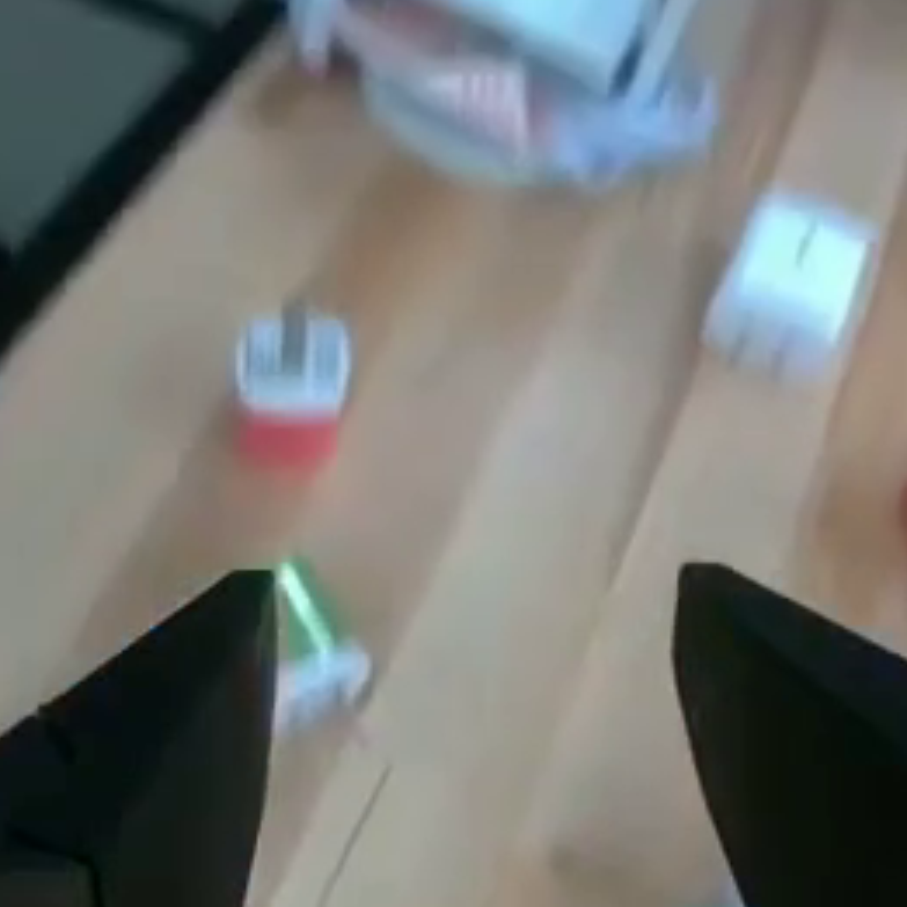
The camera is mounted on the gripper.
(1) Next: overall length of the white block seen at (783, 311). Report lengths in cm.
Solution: It measures roughly 5.6 centimetres.
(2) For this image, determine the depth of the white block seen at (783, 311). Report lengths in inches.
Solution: Somewhere near 13.7 inches.
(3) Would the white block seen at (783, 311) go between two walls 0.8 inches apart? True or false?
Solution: False
